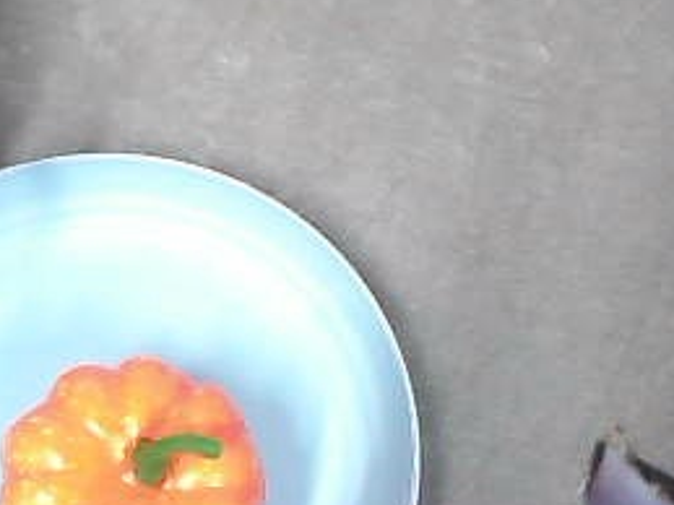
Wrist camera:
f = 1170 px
Question: Is the pumpkin @ (131, 498) more remote from the camera than the surface at (521, 386)? Return a boolean.
Answer: false

Question: I'd like the distance from the camera to the surface at (526, 368). [mm]
Answer: Maybe 397 mm.

Question: what depth is the surface at (196, 89) at
[mm]
Answer: It's about 436 mm away.

Question: Estimate how far from the lens the surface at (3, 344) is. [mm]
Answer: Somewhere near 383 mm.

Question: Tell me the distance from the viewpoint to the surface at (628, 144). [mm]
Answer: About 436 mm.

Question: Tell me how far into the scene the surface at (532, 81) sits, measured from the camera. [mm]
Answer: I'd say 446 mm.

Question: In three-dimensional space, how far apart are the surface at (196, 89) and the pumpkin @ (131, 498), in mm?
Answer: 179 mm or so.

